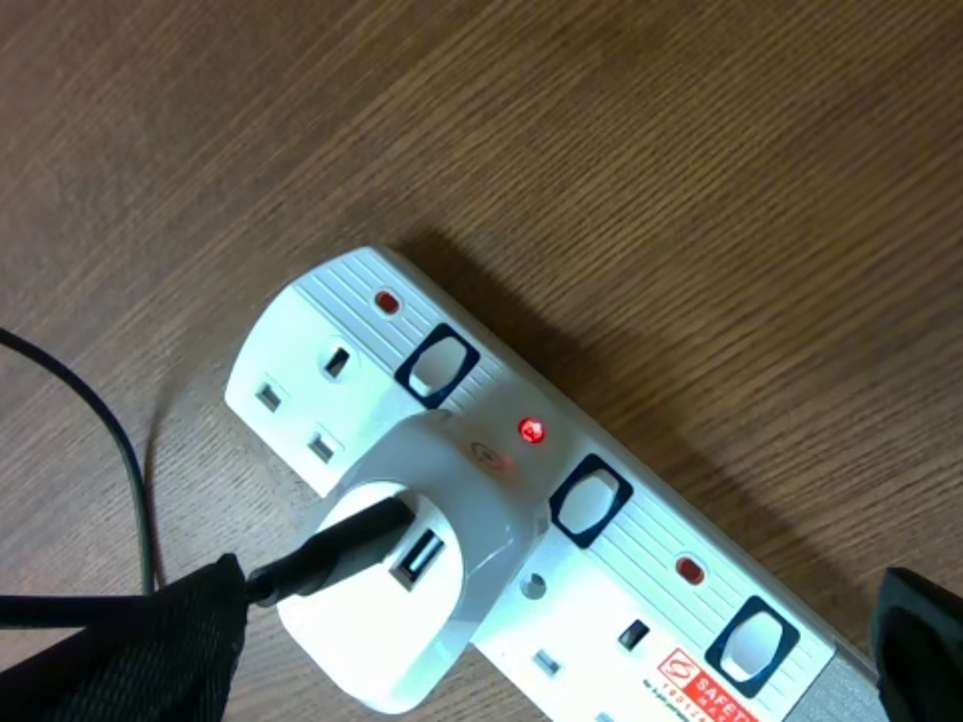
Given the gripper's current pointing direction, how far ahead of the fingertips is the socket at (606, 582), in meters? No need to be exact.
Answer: About 0.05 meters
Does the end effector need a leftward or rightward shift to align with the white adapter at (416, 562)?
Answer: Left
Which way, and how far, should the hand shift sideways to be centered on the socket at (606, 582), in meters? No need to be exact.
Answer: 0.01 meters to the right
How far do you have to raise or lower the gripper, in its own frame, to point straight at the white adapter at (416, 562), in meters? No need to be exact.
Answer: 0.03 meters down
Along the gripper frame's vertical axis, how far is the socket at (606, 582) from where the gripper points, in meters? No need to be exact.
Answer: 0.05 meters down
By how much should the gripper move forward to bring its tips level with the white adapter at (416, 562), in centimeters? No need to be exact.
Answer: About 4 centimeters
